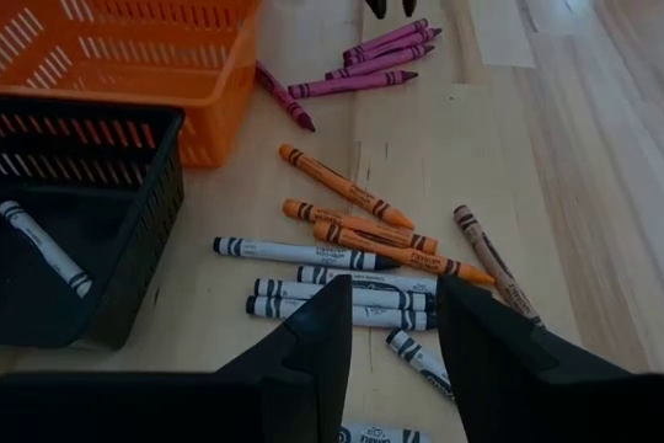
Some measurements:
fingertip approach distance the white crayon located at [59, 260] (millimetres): 71
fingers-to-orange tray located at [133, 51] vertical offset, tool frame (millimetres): up by 71
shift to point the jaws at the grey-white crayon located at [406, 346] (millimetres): right by 10, then down by 54
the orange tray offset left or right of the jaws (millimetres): left by 166
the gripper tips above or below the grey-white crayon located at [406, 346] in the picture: above
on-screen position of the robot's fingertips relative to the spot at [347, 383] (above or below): above
